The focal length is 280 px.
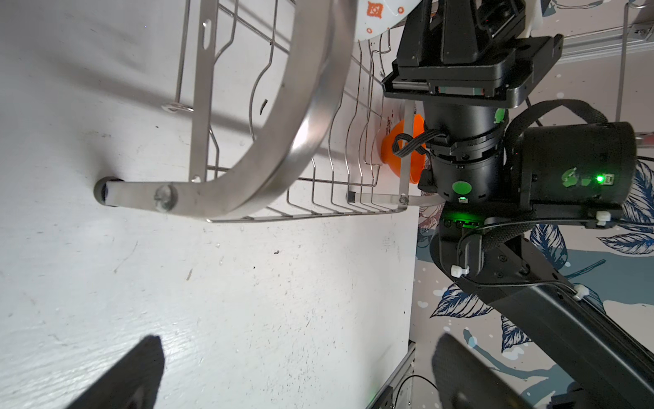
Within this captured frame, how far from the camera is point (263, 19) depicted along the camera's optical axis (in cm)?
23.2

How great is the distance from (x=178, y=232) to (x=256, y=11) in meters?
0.181

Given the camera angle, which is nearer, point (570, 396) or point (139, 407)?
point (139, 407)

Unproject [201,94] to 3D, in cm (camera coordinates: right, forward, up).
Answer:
(-5.2, 10.8, 4.2)

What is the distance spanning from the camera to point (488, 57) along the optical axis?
17.9cm

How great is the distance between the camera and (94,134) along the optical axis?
0.139m

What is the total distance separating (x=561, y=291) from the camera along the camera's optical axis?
276mm

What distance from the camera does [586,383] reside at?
0.290m

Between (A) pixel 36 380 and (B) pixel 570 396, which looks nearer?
(A) pixel 36 380

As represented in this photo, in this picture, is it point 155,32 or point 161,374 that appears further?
point 155,32

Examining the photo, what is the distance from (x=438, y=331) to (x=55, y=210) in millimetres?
878

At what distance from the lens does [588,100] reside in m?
0.684

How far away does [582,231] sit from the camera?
67.8 cm

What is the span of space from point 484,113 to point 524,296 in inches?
6.40

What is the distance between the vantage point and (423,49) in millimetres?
198

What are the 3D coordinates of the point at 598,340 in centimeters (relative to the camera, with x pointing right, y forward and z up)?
(22.5, 27.0, -10.6)

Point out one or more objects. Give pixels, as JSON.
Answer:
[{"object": "plain orange bowl", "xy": [387, 145]}]

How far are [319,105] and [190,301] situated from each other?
0.632 feet
